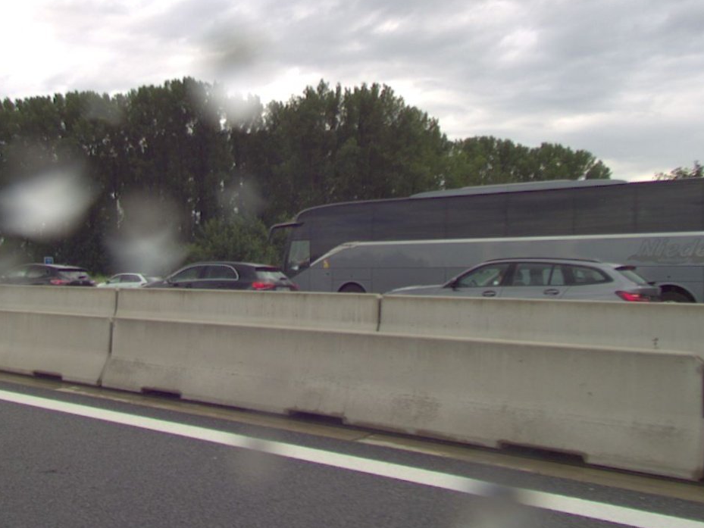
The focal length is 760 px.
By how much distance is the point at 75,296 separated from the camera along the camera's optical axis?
51.1ft

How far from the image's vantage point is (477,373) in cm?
639

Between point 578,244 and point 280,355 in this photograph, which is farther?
point 578,244

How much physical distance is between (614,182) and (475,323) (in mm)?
10002

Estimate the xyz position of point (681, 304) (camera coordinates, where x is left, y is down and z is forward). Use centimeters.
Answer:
(-380, 46, 990)

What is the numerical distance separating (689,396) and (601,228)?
1445 centimetres

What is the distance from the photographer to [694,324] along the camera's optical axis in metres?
9.82

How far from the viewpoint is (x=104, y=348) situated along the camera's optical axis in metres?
8.66

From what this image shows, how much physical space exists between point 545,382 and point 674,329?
14.7ft

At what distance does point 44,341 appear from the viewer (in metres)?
9.26

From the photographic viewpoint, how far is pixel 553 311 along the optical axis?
10.6 m

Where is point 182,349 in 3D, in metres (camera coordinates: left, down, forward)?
(1.84, 0.91, 8.02)

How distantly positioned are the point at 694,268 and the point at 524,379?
13.9 meters

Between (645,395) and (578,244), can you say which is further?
(578,244)

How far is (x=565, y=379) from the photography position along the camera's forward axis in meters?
6.06

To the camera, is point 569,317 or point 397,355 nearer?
point 397,355

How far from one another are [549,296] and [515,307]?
1908 mm

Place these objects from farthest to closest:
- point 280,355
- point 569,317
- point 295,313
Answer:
1. point 295,313
2. point 569,317
3. point 280,355

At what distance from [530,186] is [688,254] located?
3.89 meters

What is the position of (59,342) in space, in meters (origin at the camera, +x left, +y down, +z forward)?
(3.69, 0.97, 9.09)

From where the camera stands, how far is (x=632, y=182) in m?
19.5

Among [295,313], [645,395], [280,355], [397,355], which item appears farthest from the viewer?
[295,313]

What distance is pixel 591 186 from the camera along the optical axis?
20.0m
